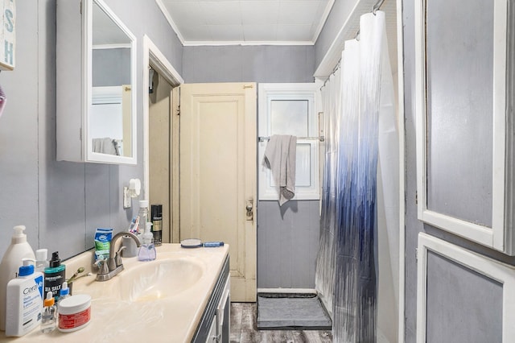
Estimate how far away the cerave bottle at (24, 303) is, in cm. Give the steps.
Edge pixels: (25, 260), (22, 335)
True span ≈ 18.7 cm
Apparent span = √((25 − 22)² + (335 − 260)²) = 75 px
Focal length ≈ 280 px
Depth = focal length × true span / apparent span = 280 × 18.7 / 75 = 69.8 cm
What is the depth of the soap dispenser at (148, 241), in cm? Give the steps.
Edge pixels: (147, 222), (146, 261)
True span ≈ 18.3 cm
Apparent span = √((147 − 146)² + (261 − 222)²) = 39 px
Depth = focal length × true span / apparent span = 280 × 18.3 / 39 = 131.4 cm
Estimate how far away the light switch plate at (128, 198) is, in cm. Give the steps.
Edge pixels: (127, 187), (127, 208)
True span ≈ 11.6 cm
Apparent span = 208 − 187 = 21 px
Depth = focal length × true span / apparent span = 280 × 11.6 / 21 = 154.7 cm
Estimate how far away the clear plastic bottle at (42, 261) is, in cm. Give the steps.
Edge pixels: (41, 248), (42, 272)
True span ≈ 6.8 cm
Apparent span = √((42 − 41)² + (272 − 248)²) = 24 px
Depth = focal length × true span / apparent span = 280 × 6.8 / 24 = 79.3 cm
